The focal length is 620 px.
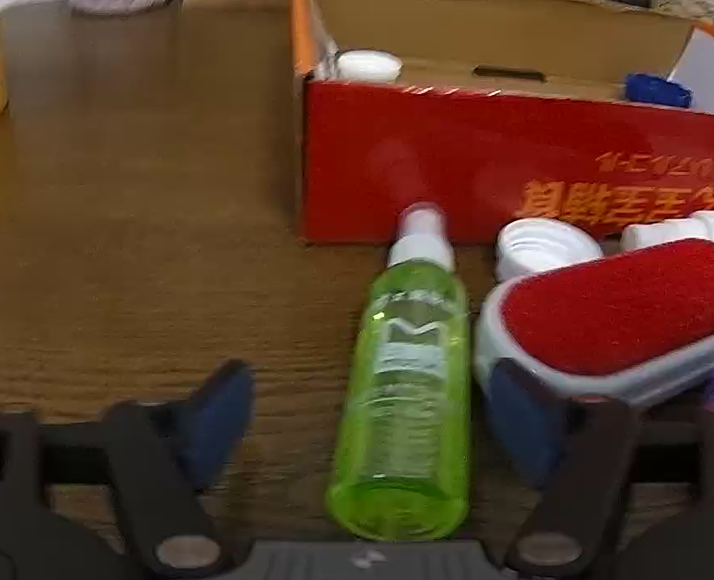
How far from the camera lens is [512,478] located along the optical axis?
168mm

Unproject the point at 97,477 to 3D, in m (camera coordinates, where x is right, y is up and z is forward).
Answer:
(-0.041, -0.030, 0.088)

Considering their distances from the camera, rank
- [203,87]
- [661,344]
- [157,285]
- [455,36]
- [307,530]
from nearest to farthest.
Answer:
[307,530]
[661,344]
[157,285]
[203,87]
[455,36]

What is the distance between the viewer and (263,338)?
0.21m

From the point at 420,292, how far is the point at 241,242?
9.4 cm

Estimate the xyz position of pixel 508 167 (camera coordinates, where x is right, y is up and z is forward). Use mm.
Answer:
(59, 47, 231)

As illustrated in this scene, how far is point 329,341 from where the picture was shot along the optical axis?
0.686 feet

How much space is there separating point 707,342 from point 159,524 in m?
0.18

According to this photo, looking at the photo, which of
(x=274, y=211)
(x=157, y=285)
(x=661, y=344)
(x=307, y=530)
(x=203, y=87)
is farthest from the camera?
(x=203, y=87)

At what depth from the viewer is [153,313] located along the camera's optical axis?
21.1 cm

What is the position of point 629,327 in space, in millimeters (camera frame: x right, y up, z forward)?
(83, -13, 176)

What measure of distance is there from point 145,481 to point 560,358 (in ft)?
0.41

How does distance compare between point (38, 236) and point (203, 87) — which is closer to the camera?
point (38, 236)

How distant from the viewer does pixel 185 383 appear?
7.40 inches

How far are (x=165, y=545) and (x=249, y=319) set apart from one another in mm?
151

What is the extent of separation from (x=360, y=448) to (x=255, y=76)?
1.051 ft

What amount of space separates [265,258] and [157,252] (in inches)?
1.75

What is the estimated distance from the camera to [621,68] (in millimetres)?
441

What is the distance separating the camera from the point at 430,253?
0.20 m

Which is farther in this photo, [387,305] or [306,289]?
[306,289]

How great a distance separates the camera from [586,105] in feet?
0.71

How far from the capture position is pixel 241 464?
167 mm

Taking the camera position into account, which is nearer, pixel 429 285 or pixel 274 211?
pixel 429 285
